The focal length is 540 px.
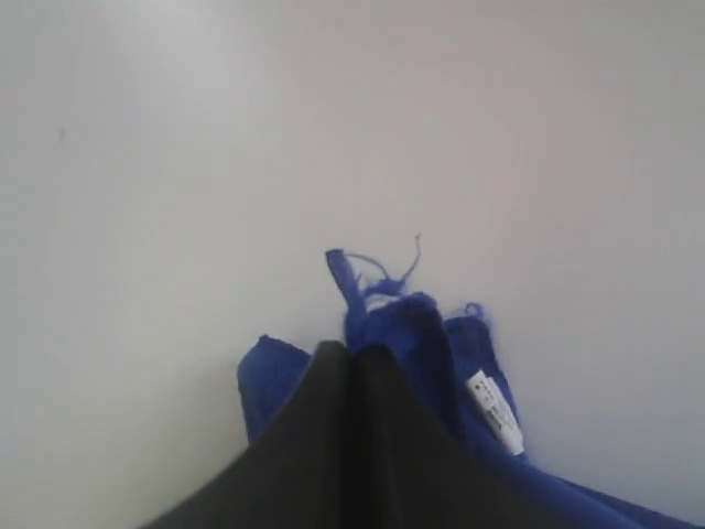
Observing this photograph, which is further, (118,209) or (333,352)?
(118,209)

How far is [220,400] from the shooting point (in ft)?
0.689

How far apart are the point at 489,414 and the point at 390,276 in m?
0.063

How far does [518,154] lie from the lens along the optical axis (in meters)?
0.225

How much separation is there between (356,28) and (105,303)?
16.4 cm

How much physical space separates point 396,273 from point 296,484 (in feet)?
0.499

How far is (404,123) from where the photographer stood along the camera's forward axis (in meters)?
0.235

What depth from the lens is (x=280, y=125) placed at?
24.2cm

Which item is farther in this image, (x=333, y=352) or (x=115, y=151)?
(x=115, y=151)

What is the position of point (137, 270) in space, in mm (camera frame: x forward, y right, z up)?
(230, -90, -11)

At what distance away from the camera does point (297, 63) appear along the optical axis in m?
0.250

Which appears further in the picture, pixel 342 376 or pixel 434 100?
pixel 434 100

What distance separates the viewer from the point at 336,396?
9.2 cm

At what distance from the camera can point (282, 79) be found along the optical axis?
0.249m

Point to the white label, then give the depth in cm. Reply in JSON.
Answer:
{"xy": [496, 411], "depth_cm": 18.3}

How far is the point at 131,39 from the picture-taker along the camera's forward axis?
0.265 metres

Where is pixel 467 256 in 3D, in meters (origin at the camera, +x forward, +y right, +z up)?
(0.216, 0.046, -0.005)

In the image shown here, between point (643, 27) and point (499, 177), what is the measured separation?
0.093 meters
